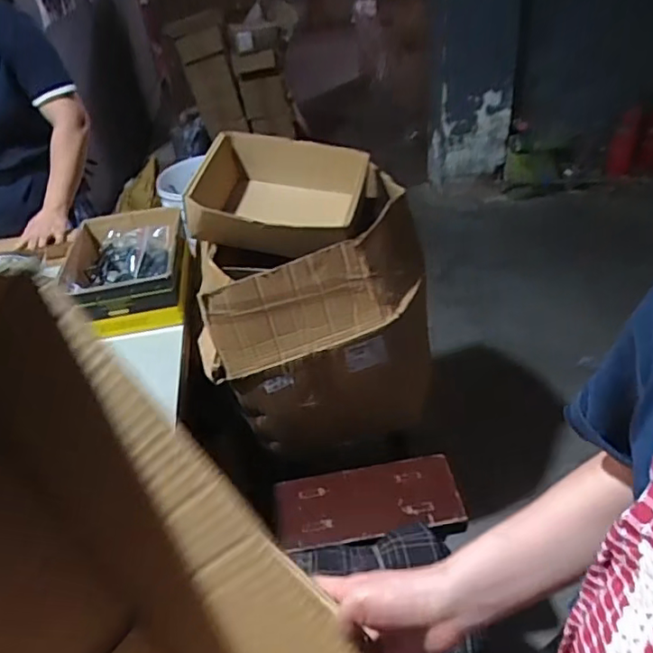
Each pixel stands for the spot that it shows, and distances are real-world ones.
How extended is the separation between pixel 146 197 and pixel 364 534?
2.145m

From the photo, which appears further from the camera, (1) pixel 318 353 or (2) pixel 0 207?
(2) pixel 0 207

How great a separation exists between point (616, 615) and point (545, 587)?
0.195 metres

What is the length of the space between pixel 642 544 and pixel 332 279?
0.730 m

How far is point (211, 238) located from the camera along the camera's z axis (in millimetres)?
991

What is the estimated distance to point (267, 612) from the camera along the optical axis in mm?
291

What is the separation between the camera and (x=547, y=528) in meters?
0.438

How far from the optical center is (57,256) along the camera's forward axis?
120.3cm

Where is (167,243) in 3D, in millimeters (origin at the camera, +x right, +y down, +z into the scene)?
(-316, -166, 1131)

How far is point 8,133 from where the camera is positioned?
1286 millimetres

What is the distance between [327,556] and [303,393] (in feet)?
0.897

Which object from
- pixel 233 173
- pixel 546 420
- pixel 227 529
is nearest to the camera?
pixel 227 529

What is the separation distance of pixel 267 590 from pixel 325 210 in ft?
3.057

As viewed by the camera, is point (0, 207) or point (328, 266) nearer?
point (328, 266)

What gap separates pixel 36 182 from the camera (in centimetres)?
131.0

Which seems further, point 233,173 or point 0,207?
point 0,207

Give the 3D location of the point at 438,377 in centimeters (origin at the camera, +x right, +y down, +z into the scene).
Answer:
(37.0, 16.8, 187.7)

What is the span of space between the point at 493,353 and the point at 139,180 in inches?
69.16

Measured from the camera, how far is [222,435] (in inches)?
41.28

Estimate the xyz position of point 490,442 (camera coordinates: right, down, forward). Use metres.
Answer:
(0.550, 0.389, 1.912)

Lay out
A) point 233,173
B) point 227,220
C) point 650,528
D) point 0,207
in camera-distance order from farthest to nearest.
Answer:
point 0,207
point 233,173
point 227,220
point 650,528

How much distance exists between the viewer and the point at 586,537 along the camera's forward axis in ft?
1.399

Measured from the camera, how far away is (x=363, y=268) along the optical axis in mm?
961
